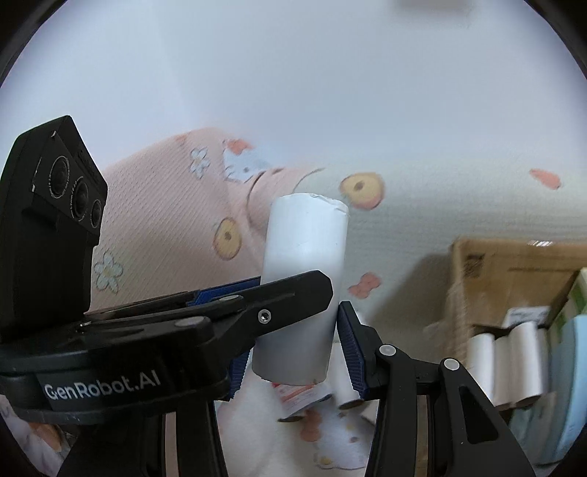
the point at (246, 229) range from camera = 38.6 centimeters
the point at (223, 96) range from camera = 39.3 centimeters
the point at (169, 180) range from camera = 34.2 centimeters
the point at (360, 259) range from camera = 31.1 centimeters
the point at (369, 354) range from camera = 7.2 centimeters
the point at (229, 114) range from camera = 41.3 centimeters
